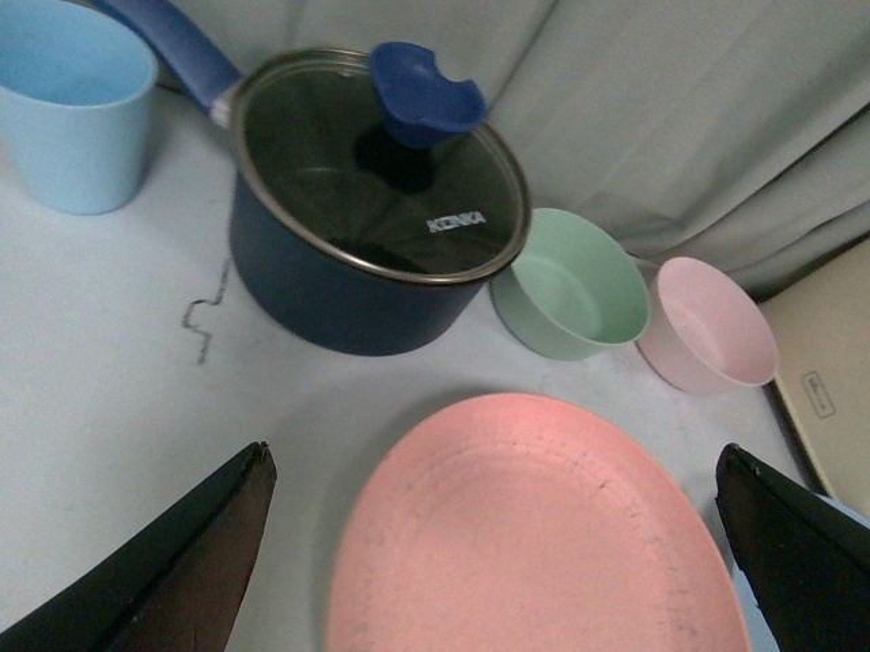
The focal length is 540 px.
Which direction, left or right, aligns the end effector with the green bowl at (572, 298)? right
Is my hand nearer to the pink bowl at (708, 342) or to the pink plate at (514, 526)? the pink plate
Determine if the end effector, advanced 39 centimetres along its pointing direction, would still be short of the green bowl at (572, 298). no
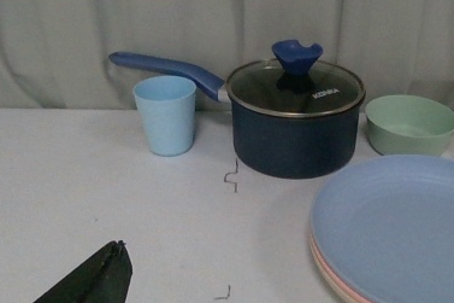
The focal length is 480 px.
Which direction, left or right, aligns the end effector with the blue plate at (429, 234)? right
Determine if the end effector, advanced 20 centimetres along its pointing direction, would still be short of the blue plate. yes
